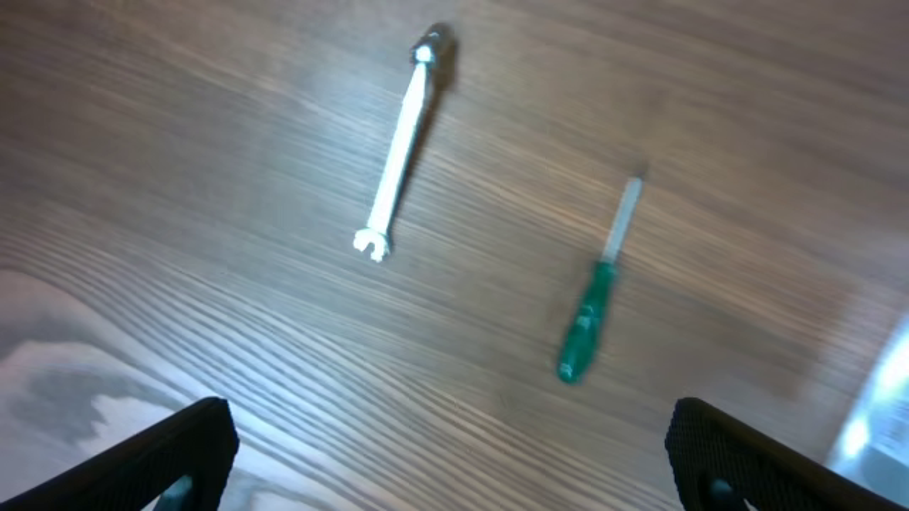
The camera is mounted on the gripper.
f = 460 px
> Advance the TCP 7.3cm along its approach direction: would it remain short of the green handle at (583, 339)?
yes
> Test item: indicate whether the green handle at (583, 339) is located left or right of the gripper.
right
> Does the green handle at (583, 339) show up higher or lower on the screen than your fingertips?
higher
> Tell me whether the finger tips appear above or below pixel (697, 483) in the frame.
above
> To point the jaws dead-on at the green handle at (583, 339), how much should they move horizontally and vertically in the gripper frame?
right by 7.3cm / down by 8.5cm
